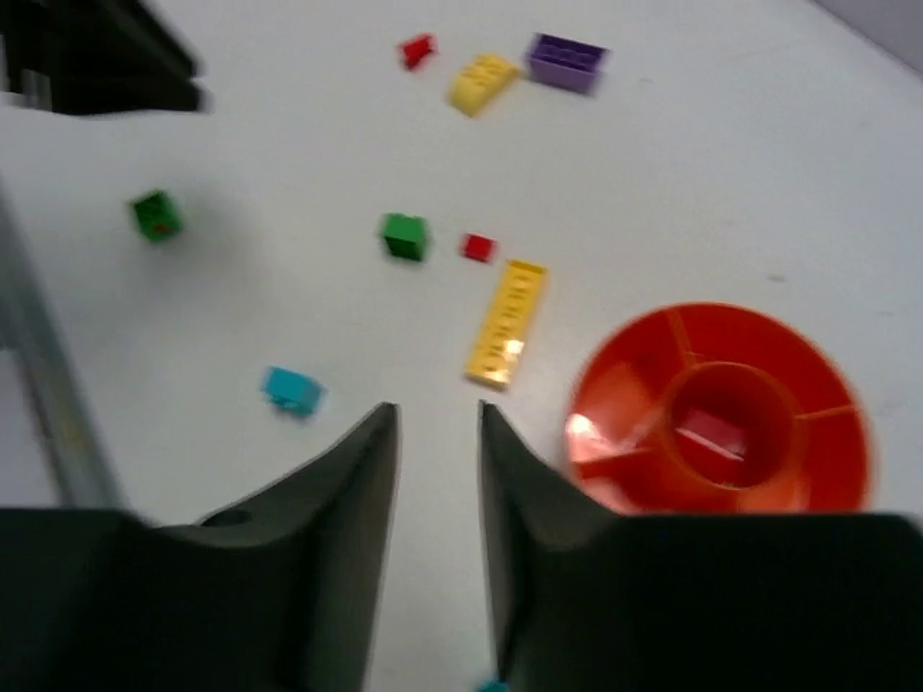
(1) Suppose a toss meant for the green lego at 405,238 hit the purple brick at 563,64 instead. Did it go wide to the left or right of the target, as seen by the camera?
Solution: right
(2) Which way, right or left in the image, would the purple brick at 563,64 be shoved if the green lego at 405,238 were pushed straight into it?
Solution: right
